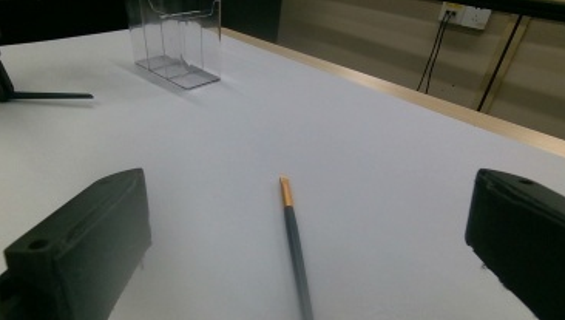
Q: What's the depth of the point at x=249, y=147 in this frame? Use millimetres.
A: Looks like 318mm.
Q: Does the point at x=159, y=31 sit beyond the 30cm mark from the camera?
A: yes
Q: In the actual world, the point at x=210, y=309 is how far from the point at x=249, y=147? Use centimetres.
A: About 16.6cm apart.
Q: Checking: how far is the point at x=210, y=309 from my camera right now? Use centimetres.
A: About 18.0cm from the camera.
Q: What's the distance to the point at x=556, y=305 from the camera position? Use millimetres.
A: 67mm or so.
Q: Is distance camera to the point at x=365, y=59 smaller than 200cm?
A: yes
